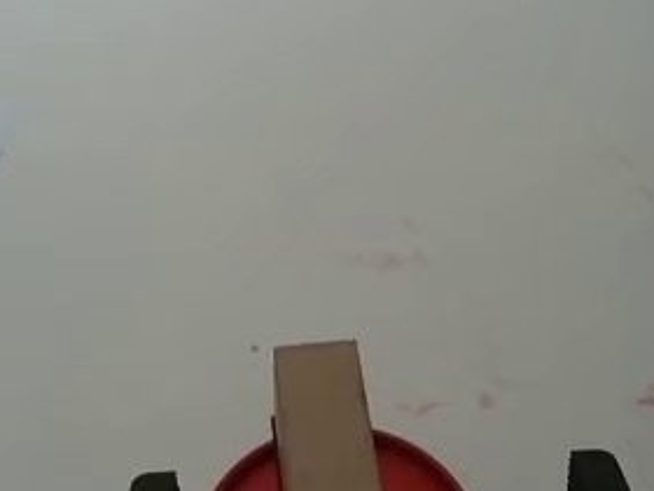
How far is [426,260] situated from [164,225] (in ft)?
0.262

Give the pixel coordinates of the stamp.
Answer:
(325, 471)

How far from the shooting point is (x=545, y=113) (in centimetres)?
31.8

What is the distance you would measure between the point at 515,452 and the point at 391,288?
0.060 meters

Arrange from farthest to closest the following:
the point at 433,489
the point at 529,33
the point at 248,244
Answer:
the point at 529,33
the point at 248,244
the point at 433,489

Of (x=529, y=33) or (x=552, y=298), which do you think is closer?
(x=552, y=298)

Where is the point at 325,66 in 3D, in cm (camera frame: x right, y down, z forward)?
(0.0, -6.4, 33.1)

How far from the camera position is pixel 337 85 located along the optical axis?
1.065 ft

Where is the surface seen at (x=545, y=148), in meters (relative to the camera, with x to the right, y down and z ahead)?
(0.074, -0.033, 0.307)

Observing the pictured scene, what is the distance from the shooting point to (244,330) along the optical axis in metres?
0.258

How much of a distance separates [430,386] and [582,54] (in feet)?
0.514

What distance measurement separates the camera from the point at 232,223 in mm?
283

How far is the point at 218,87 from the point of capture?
322mm

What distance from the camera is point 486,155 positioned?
30.4cm

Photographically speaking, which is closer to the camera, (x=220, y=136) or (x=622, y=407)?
(x=622, y=407)

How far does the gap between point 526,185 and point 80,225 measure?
0.141m

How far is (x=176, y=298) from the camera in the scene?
26.5cm

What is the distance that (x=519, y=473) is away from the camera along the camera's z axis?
0.760ft
